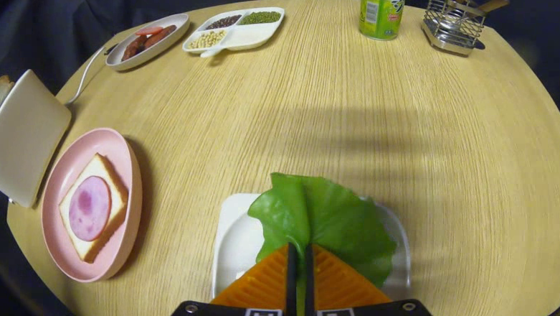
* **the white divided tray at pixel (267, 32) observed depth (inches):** 12
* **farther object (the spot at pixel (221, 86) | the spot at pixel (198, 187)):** spot at pixel (221, 86)
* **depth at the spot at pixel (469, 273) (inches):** 5
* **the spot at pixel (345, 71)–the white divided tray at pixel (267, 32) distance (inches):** 6
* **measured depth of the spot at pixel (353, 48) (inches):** 11
